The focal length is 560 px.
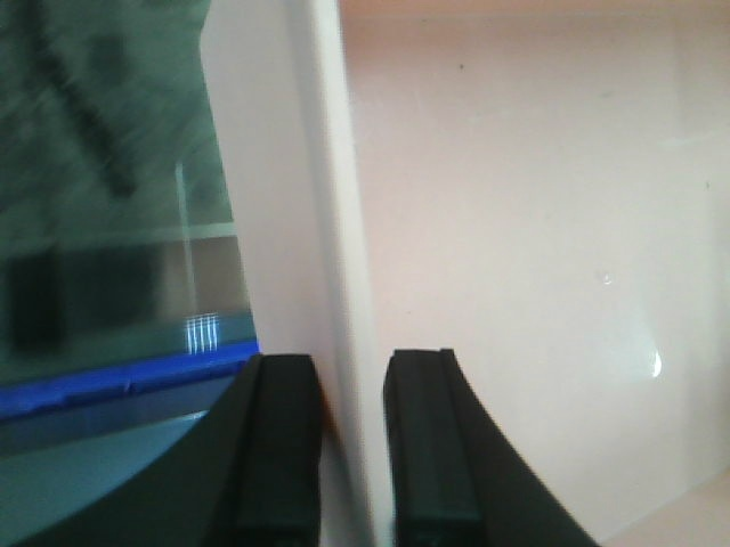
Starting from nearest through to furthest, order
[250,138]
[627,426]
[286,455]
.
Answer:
1. [286,455]
2. [250,138]
3. [627,426]

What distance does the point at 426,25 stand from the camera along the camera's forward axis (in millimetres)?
196

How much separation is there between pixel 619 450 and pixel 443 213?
137 millimetres

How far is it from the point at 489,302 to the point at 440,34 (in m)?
0.098

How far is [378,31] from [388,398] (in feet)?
0.441

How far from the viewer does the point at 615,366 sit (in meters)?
0.239

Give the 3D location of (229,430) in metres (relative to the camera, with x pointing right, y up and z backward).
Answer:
(-0.018, -0.027, -0.082)

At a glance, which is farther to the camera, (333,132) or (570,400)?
(570,400)

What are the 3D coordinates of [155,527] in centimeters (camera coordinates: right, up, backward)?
(-2.2, -3.0, -6.2)

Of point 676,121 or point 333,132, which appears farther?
point 676,121

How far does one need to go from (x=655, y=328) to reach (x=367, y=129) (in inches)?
6.43

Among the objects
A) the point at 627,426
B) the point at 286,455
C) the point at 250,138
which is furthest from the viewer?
the point at 627,426

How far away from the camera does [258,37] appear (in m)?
0.119

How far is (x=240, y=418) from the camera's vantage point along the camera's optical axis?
8.5cm

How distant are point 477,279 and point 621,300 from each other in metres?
0.078

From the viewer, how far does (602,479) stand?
239 millimetres

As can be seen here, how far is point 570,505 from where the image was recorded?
0.228 meters

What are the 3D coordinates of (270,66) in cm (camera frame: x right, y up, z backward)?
(-1.7, 3.7, -11.5)

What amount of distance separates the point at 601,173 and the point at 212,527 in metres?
0.220

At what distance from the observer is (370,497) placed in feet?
0.301

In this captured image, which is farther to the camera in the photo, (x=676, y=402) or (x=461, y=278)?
(x=676, y=402)

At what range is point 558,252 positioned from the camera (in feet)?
0.733

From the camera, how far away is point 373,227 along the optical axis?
0.186 m
